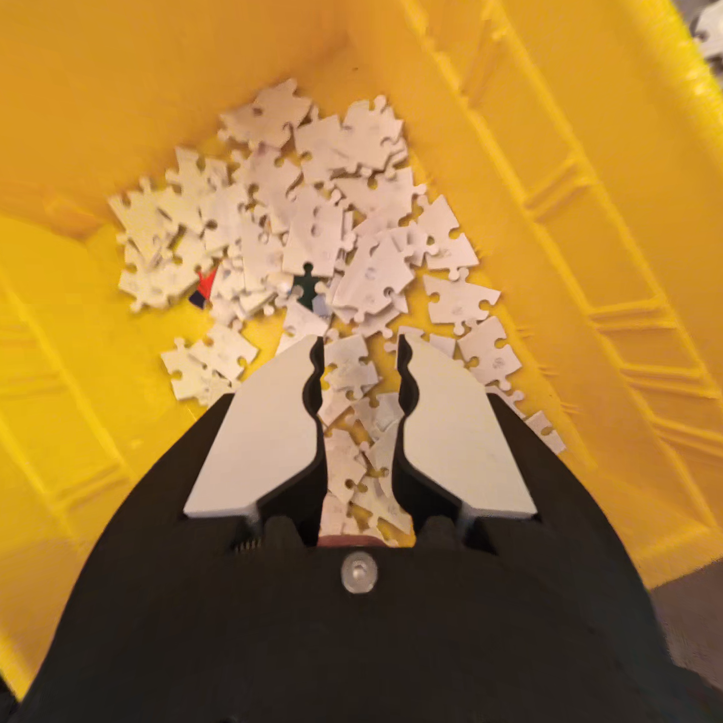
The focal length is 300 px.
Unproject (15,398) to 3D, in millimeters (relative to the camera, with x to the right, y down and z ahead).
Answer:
(-129, 14, 113)

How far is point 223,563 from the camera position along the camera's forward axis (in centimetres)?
5.0

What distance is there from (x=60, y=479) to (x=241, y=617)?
11.6 centimetres

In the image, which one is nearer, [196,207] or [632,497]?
[632,497]

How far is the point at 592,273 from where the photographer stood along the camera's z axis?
10.0cm

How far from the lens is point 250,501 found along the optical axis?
0.206 feet

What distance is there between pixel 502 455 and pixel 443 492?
0.063 feet

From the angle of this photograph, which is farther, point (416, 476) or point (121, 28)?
point (121, 28)

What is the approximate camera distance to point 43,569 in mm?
97

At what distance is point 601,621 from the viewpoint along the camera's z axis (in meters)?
0.047

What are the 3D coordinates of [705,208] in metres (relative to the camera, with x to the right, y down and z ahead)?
(0.075, -0.033, 0.066)

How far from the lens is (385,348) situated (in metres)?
0.165

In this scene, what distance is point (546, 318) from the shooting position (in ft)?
0.439

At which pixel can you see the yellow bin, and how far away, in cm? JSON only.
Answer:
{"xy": [586, 196], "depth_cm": 8.7}

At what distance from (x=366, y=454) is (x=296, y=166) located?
6.24 inches

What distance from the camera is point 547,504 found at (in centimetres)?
6.3

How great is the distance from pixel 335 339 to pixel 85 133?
0.469 feet

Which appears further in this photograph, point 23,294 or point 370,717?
point 23,294
